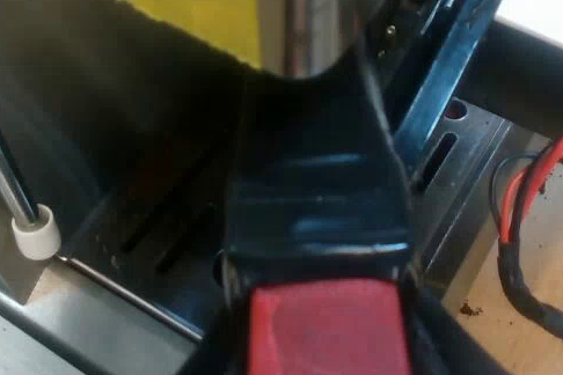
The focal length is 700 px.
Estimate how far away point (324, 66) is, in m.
0.081
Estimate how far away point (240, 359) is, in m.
0.099
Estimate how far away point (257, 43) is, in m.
0.078
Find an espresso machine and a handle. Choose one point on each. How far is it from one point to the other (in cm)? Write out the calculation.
Espresso machine: at (87, 110), depth ≈ 22.9 cm
Handle: at (319, 353), depth ≈ 8.9 cm
Offset across the image ≈ 8.4 cm
Depth offset = 22.9 − 8.9 = 14.0 cm
Distance = √(offset across the image² + depth offset²) = √(8.4² + 14.0²) = 16.3 cm
